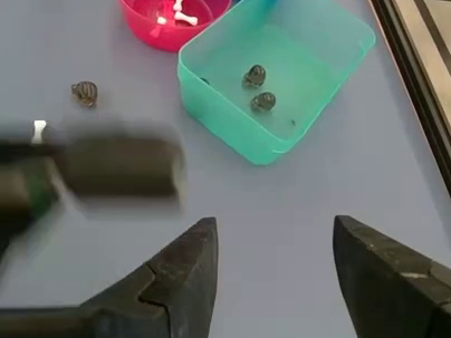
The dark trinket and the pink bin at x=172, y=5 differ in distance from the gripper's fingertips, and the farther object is the pink bin.
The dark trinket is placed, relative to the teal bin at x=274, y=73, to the left in this shot.
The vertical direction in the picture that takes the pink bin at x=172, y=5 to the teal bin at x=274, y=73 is down.
